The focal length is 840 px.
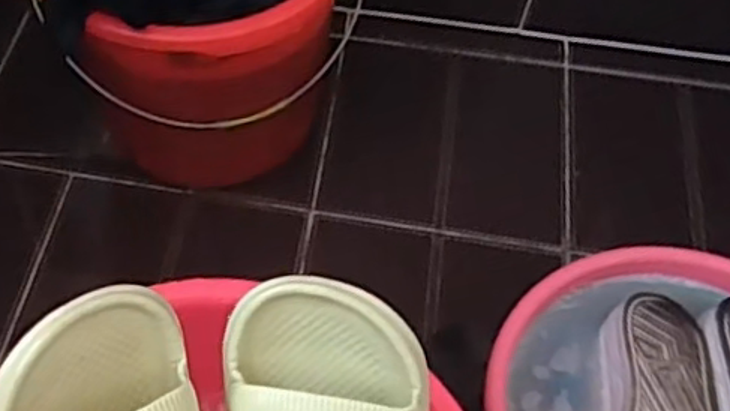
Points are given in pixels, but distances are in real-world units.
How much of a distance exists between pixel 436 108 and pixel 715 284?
42.1 cm

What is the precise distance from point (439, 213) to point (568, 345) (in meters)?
0.291

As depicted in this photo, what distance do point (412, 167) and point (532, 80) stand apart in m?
0.220

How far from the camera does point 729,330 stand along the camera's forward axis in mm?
803

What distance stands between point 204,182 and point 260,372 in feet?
2.040

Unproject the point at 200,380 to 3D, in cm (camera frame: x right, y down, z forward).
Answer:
(-8.9, 9.4, 43.7)

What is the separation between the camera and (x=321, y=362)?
1.458 ft

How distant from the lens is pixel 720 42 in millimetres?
1203

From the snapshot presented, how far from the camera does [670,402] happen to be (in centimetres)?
75.8

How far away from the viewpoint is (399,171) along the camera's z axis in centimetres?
111.5

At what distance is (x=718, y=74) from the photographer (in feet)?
3.960

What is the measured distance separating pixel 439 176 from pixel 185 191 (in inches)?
12.78

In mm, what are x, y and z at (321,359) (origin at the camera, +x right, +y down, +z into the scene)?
(-24, 82, 444)

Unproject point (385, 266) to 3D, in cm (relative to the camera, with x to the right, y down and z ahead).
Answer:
(2.2, 7.3, 100.3)

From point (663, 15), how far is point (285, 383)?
37.68 inches

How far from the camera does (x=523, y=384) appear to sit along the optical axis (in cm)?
78.7

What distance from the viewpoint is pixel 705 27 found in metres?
1.201

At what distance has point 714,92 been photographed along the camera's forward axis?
1.168m
